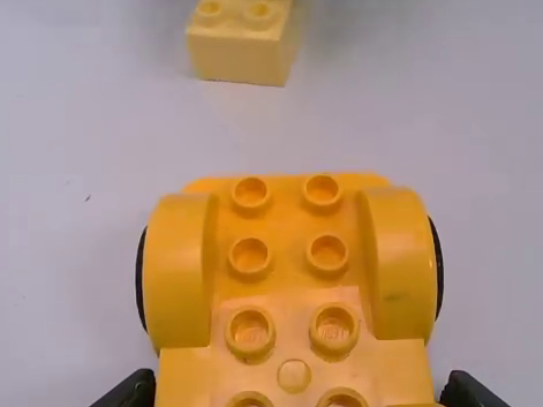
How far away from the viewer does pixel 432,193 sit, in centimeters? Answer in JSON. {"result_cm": 13}
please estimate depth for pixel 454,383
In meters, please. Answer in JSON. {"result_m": 0.08}
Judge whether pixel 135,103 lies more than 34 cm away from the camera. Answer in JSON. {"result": false}
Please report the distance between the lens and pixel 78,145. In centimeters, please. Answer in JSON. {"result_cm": 15}
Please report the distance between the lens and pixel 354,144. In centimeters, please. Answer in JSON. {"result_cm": 14}
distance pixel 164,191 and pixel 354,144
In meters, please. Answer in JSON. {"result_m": 0.06}
